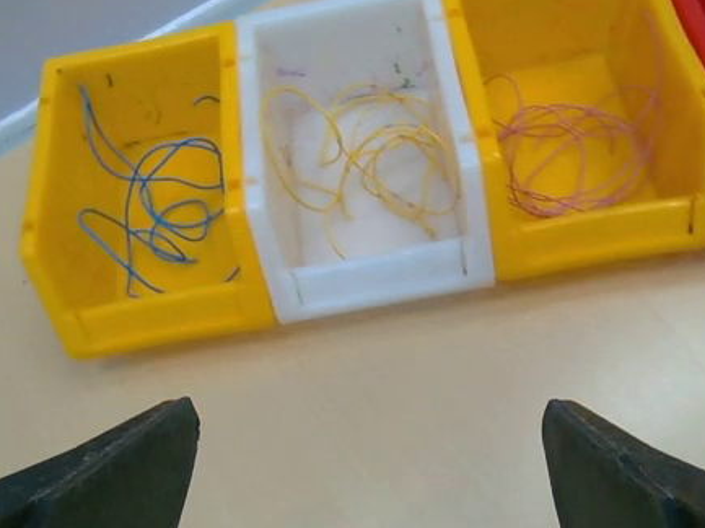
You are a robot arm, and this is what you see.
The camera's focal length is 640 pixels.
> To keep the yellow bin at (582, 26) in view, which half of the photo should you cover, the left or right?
left
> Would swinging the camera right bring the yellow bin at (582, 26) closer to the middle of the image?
yes
